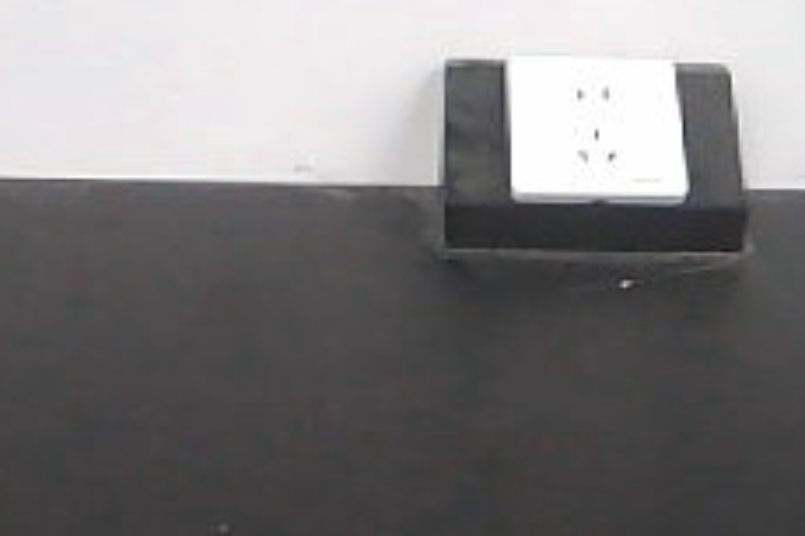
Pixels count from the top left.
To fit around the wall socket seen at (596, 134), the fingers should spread 8.6 cm.
